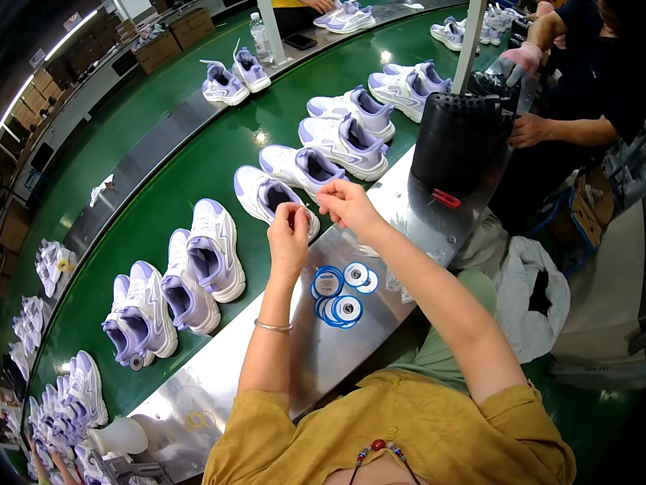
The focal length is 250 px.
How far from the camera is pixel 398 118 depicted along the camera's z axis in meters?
0.632

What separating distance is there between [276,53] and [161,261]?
809 millimetres

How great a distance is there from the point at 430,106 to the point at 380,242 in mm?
279

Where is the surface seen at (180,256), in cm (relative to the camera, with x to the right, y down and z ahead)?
(-30.7, 3.3, 47.3)

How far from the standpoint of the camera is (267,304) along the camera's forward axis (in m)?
0.363

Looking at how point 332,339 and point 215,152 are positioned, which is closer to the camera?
point 332,339

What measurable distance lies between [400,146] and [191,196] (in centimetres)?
58.7

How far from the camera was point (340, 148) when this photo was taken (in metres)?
0.523

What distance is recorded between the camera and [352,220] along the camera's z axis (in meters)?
0.355

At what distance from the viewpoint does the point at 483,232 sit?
933 mm

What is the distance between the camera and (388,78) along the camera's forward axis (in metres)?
0.601

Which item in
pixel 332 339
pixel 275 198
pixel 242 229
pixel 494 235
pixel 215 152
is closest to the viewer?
pixel 332 339

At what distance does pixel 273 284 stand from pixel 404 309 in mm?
252

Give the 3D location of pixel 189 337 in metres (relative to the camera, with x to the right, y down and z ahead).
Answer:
(-0.303, 0.225, 0.484)

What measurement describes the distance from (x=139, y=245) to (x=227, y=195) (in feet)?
1.040

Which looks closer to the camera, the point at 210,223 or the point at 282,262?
the point at 282,262

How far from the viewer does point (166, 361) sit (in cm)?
46.8

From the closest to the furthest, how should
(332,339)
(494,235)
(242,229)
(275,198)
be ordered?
1. (332,339)
2. (275,198)
3. (242,229)
4. (494,235)

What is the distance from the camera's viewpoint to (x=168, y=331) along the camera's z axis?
46.7cm

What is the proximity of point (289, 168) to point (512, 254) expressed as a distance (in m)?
1.071

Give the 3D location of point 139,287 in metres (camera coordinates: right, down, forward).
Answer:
(-0.434, 0.115, 0.467)

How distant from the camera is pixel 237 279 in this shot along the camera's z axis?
49.0 cm
